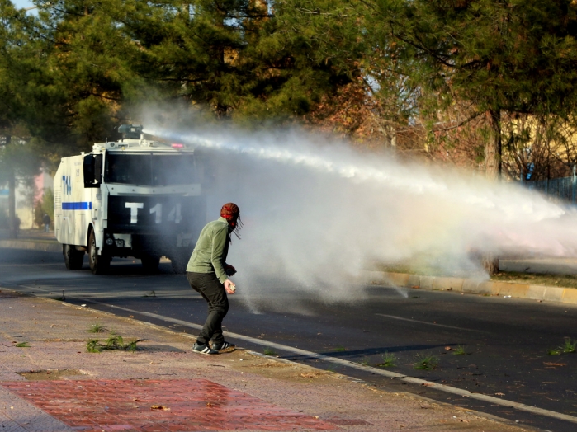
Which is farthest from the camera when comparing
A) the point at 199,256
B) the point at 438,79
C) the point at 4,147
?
the point at 4,147

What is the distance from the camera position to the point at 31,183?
206 ft

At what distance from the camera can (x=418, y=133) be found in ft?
111

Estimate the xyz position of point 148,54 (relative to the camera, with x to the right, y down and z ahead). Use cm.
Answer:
(-411, -478, 2864)

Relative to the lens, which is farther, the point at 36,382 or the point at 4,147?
the point at 4,147

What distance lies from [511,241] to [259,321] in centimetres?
788

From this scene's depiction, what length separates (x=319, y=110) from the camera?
106 ft

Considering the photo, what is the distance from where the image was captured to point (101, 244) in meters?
21.6

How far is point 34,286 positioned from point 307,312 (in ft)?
22.6

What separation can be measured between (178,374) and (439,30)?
469 inches

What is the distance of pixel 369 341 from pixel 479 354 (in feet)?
4.49

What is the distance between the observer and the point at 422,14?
18379 mm

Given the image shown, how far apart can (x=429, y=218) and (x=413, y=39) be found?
4530 millimetres

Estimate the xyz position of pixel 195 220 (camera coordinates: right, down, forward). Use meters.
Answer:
(-2.10, 0.10, 21.93)

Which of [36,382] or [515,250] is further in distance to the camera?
[515,250]

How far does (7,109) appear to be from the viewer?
40.1 metres

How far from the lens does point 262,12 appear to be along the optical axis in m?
29.5

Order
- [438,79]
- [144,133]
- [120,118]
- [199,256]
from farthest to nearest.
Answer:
1. [120,118]
2. [144,133]
3. [438,79]
4. [199,256]

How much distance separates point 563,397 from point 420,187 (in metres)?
13.2

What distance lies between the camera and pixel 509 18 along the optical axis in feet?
59.2

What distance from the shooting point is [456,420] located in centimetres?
667

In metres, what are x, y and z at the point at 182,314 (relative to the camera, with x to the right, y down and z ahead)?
(-1.49, 1.38, 13.66)
